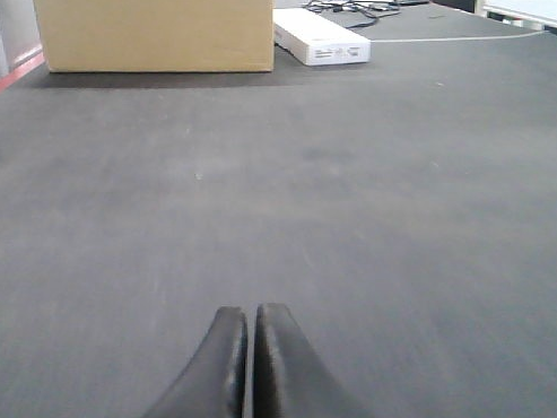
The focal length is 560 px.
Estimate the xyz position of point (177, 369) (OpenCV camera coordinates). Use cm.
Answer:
(-6.3, 10.0, 34.7)

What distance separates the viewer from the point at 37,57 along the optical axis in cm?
132.3

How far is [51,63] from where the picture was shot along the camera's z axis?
109.3 centimetres

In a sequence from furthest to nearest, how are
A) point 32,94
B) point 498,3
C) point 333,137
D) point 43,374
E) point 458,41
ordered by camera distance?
point 498,3
point 458,41
point 32,94
point 333,137
point 43,374

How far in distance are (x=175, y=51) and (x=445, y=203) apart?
711mm

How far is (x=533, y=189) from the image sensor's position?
0.599 m

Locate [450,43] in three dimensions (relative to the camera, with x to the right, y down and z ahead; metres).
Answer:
(0.421, -0.407, 1.396)

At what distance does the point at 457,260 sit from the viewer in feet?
1.535

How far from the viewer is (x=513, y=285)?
43.7 centimetres

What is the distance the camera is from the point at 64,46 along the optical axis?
3.545 ft

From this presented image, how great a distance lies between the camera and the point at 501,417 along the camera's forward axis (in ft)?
1.046

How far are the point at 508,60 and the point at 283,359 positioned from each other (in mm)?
1255

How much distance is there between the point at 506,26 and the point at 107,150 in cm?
132.1

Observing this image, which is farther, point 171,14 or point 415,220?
point 171,14

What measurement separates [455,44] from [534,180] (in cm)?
85.5

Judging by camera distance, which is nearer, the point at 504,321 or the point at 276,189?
the point at 504,321

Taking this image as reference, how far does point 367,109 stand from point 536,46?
2.246ft

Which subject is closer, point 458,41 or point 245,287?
point 245,287

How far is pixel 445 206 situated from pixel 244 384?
494mm

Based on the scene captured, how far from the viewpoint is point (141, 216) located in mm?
538

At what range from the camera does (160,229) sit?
1.684ft

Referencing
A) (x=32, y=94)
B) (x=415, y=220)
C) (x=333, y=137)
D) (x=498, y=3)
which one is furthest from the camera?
(x=498, y=3)

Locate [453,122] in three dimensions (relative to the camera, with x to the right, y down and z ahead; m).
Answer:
(0.250, -0.124, 0.813)
